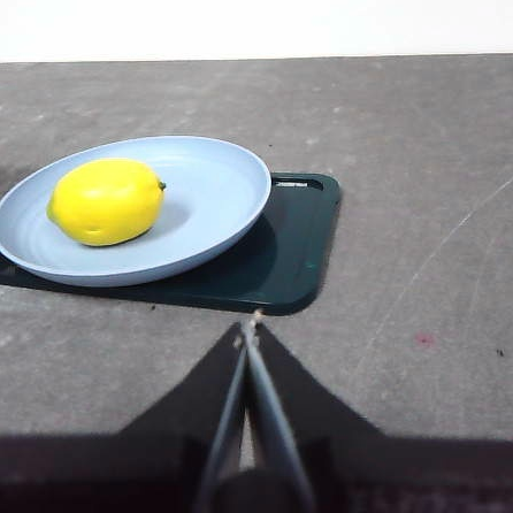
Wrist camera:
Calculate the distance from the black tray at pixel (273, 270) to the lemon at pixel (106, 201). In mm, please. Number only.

117

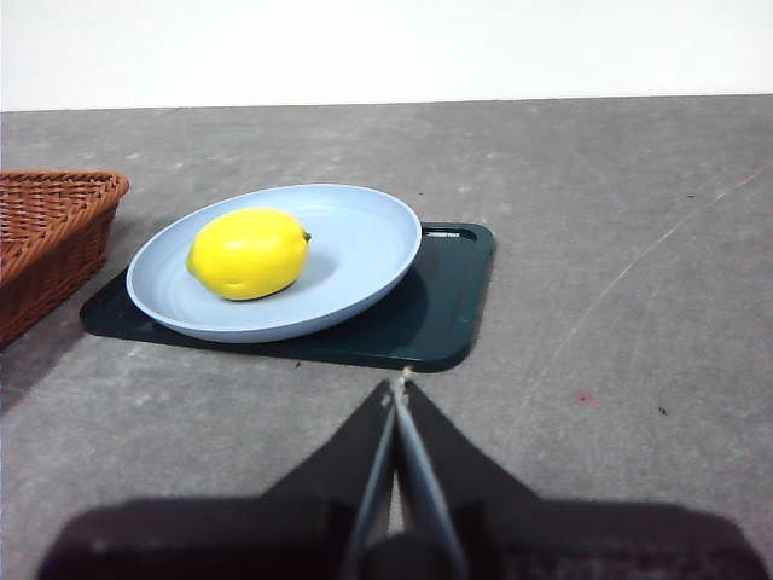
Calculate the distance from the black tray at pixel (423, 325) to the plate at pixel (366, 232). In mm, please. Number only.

112

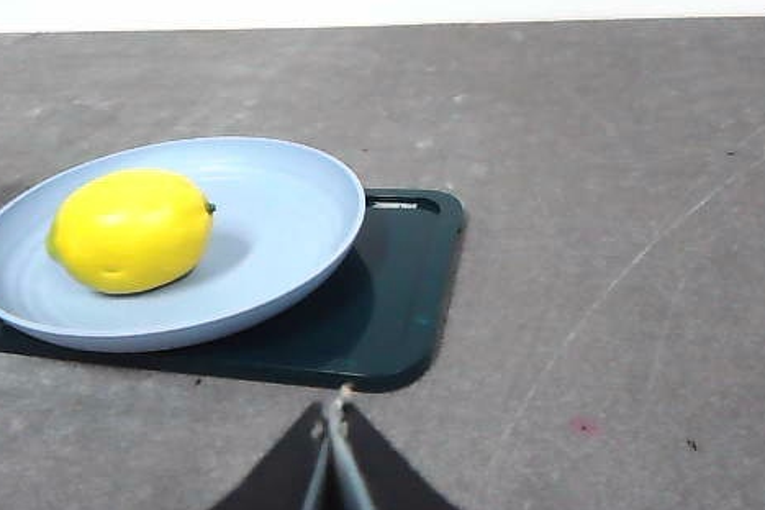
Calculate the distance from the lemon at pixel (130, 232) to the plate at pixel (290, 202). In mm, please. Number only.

108

